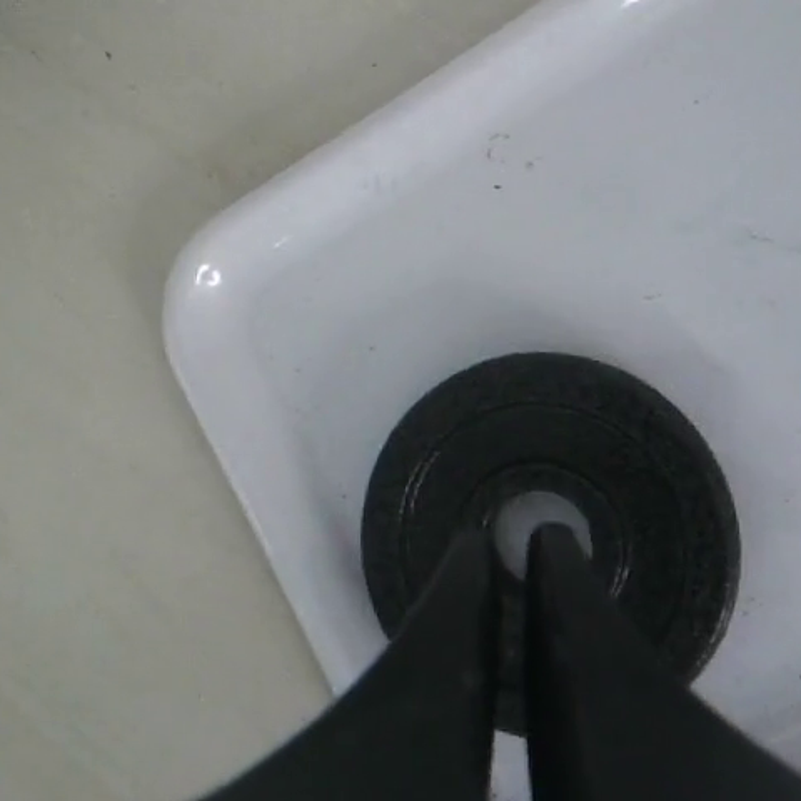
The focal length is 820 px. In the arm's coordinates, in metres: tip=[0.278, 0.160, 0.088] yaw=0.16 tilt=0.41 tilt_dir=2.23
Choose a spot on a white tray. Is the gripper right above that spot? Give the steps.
White tray: at (776, 209)
Where the gripper would land: (574, 499)
Offset right in the image ≈ 0.047 m
Offset up in the image ≈ 0.071 m
Image right, in the arm's axes = (cos(yaw), sin(yaw)) = (cos(0.16), sin(0.16)) = (0.987, 0.159)
Image up, in the arm's axes = (-sin(yaw), cos(yaw)) = (-0.159, 0.987)
Move = offset right × image right + offset up × image up = 0.047 × (0.987, 0.159) + 0.071 × (-0.159, 0.987) = (0.035, 0.078) m
New position = tip + move = (0.278, 0.160) + (0.035, 0.078) = (0.313, 0.238) m
Length of the move = √(0.035² + 0.078²) = 0.085 m
Lined up (within 0.02 m)? 0.085 ≥ 0.02, so no
